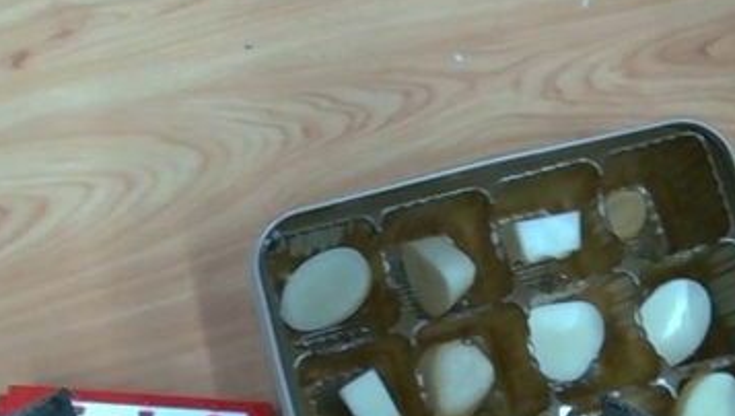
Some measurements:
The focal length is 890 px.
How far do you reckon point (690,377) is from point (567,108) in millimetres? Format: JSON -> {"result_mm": 127}
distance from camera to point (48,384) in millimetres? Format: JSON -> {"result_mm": 343}
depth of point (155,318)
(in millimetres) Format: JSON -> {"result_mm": 355}
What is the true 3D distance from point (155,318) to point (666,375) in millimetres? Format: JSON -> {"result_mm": 202}
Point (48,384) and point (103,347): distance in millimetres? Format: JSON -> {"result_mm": 26}
